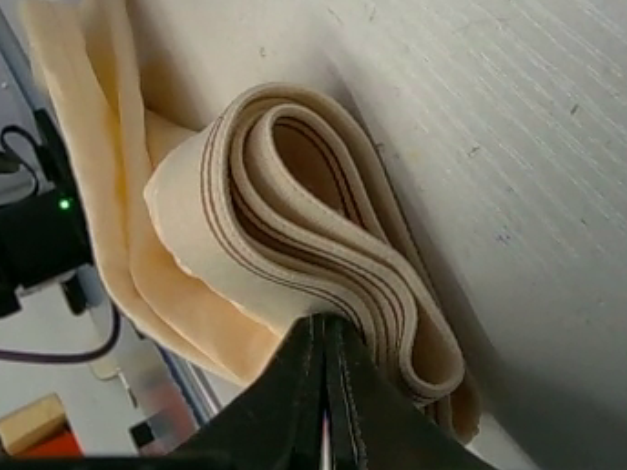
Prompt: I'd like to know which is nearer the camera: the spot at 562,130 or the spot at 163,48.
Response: spot at 562,130

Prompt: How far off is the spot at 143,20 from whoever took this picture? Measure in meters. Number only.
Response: 0.230

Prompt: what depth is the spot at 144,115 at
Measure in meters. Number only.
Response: 0.227

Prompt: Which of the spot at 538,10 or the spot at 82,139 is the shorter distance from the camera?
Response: spot at 538,10

